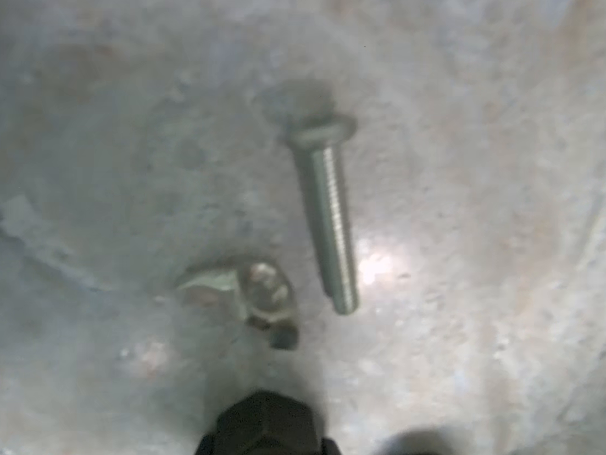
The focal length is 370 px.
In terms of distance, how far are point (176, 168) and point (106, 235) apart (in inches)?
0.77

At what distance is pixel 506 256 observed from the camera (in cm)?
8.3

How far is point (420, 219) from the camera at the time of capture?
0.077 m

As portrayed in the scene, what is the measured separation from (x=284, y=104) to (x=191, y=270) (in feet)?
0.118

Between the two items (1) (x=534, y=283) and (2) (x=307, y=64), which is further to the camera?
(1) (x=534, y=283)

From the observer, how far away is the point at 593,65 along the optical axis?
69 millimetres

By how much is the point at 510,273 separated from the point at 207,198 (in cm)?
6.6

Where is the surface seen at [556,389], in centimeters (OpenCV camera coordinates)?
(6.4, 3.9, 10.1)

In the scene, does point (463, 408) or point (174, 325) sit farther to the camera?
point (463, 408)

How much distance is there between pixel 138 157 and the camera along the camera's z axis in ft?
0.211

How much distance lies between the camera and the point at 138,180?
6.6cm

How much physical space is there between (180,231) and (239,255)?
0.013 metres

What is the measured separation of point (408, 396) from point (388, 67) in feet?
0.242

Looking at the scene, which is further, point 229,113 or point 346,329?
point 346,329

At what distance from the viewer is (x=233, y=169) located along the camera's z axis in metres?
0.067

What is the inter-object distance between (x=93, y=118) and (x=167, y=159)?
0.014 m

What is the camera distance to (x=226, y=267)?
0.075 meters

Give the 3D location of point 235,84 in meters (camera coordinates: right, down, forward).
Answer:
(-0.012, -0.022, 0.062)

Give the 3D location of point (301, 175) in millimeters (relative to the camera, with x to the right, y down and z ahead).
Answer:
(-1, -9, 69)

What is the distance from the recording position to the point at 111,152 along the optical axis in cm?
6.3

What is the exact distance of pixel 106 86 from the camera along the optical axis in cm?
5.9
